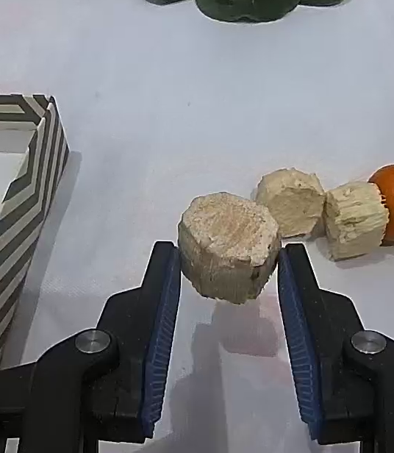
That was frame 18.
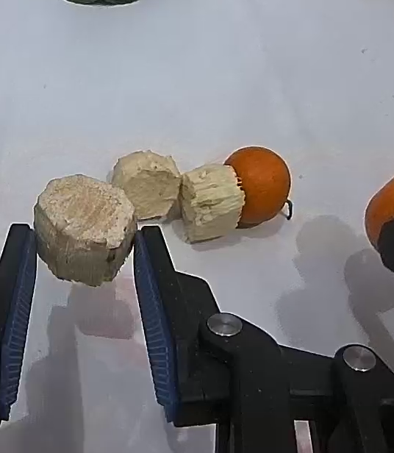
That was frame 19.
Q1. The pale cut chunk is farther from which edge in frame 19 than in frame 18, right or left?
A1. right

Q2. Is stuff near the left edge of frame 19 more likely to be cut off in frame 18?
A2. no

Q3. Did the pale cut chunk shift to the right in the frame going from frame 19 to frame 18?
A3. yes

